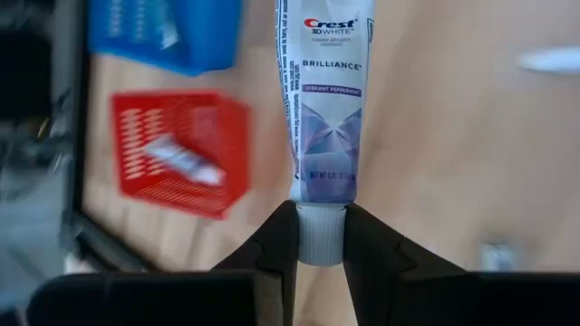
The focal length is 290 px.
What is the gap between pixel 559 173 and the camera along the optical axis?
0.622ft

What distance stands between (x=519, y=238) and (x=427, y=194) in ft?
0.219

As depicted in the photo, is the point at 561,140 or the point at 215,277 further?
the point at 561,140

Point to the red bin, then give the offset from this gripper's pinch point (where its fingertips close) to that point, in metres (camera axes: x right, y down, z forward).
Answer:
[181,155], offset (-0.129, -0.030, 0.206)

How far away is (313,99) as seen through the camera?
0.090m

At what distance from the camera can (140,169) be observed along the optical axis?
1.064ft

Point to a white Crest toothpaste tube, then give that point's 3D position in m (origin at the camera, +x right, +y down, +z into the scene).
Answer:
(327, 100), at (0.011, -0.020, 0.089)

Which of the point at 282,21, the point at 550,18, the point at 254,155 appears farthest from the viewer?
the point at 254,155

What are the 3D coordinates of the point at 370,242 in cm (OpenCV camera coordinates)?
(1.9, 1.9, 7.2)

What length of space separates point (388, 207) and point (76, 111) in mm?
431

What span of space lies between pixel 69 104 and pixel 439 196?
18.90 inches

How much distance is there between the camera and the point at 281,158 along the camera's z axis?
284mm

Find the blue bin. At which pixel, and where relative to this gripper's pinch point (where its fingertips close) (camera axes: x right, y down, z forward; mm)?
(168, 33), offset (-140, -158, 196)

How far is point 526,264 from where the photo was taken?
0.677 ft

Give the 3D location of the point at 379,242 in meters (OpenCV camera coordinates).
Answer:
(0.021, 0.019, 0.072)

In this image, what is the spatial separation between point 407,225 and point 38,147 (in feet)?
1.685

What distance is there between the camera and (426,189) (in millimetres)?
229

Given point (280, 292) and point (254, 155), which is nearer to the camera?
point (280, 292)

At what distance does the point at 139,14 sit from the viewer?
0.317m

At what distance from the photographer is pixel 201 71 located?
0.243m
